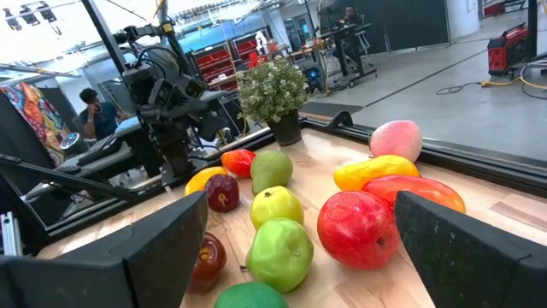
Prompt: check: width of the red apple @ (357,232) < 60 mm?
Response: nope

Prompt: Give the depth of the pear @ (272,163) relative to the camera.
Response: about 498 mm

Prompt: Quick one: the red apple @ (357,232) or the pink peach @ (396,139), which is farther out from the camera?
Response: the pink peach

